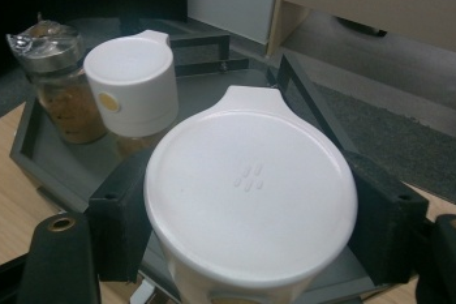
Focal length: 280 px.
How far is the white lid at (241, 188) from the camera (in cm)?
8.2
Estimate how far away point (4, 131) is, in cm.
50.9
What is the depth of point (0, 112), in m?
1.371
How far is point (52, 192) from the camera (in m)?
0.277
